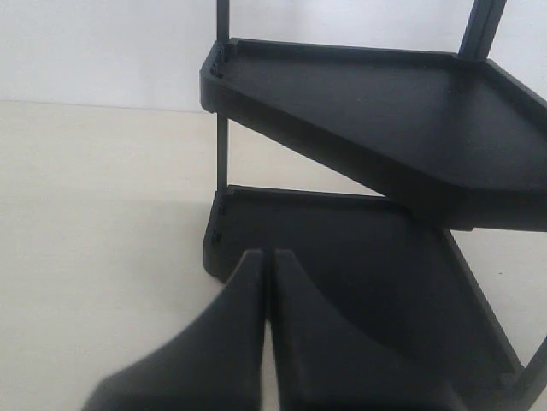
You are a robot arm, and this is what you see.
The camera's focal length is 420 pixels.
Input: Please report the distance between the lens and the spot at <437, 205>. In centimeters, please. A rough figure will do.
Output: 20 centimetres
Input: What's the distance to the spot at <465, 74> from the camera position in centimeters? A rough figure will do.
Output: 37 centimetres
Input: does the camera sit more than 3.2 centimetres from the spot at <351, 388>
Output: yep
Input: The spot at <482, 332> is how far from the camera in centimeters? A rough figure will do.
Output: 34 centimetres
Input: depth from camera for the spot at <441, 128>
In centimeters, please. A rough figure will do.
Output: 27 centimetres
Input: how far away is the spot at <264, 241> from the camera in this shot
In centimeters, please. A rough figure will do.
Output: 42 centimetres
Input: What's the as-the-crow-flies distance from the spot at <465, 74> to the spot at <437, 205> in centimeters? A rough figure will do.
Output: 22 centimetres
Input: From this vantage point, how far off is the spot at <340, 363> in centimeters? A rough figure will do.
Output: 6 centimetres
